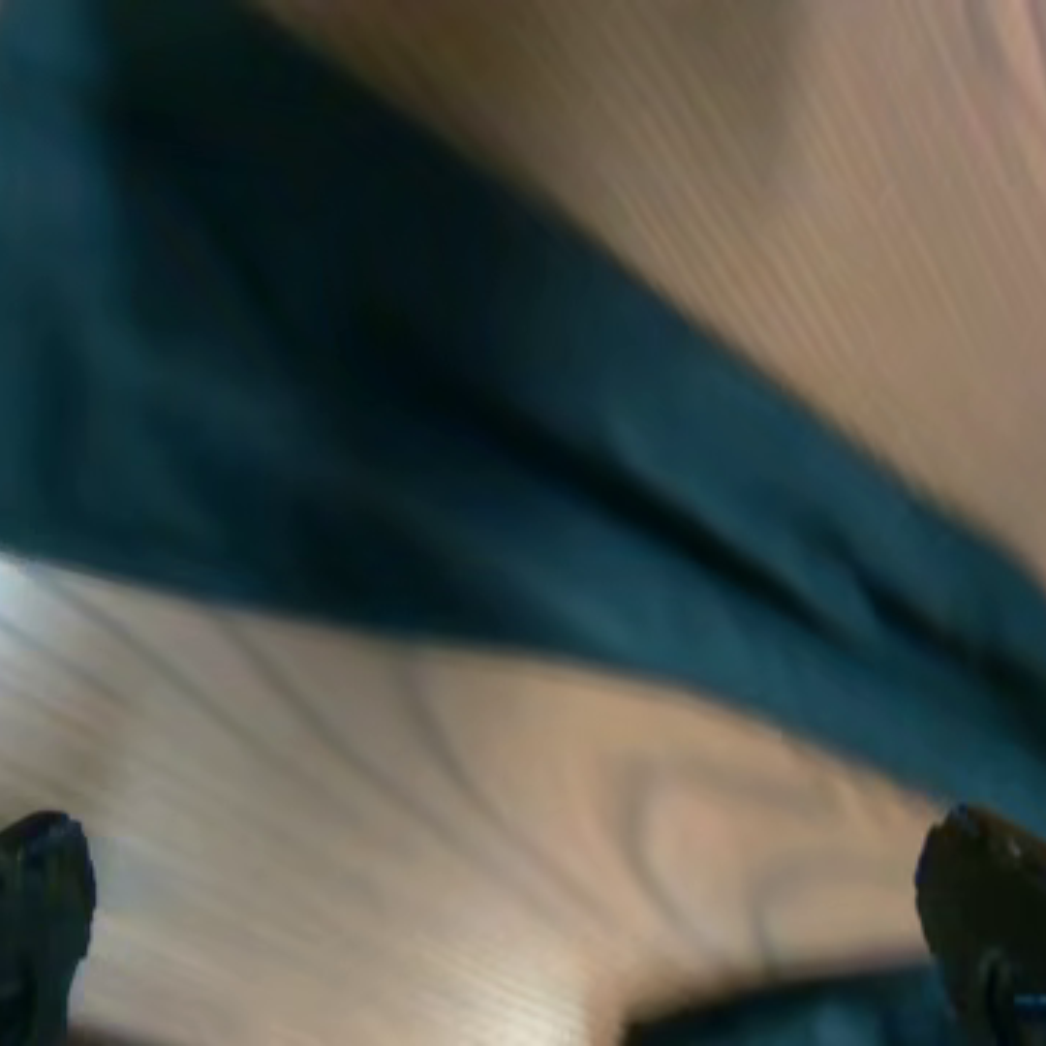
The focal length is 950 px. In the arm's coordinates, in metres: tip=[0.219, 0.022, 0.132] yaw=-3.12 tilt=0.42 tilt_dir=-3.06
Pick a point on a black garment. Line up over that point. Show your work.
Black garment: pixel (286, 387)
Spot straight below the gripper: (244, 426)
Error right in the image ≈ 0.010 m
Error up in the image ≈ 0.009 m
Image right, in the arm's axes = (cos(yaw), sin(yaw)) = (cos(-3.12), sin(-3.12)) = (-1.000, -0.022)
Image up, in the arm's axes = (-sin(yaw), cos(yaw)) = (0.022, -1.000)
Move = error right × image right + error up × image up = 0.010 × (-1.000, -0.022) + 0.009 × (0.022, -1.000) = (-0.010, -0.009) m
Target = tip + move = (0.219, 0.022) + (-0.010, -0.009) = (0.209, 0.013) m
Length of the move = √((-0.010)² + (-0.009)²) = 0.013 m
Already lined up (within 0.02 m)? 0.013 < 0.02, so yes
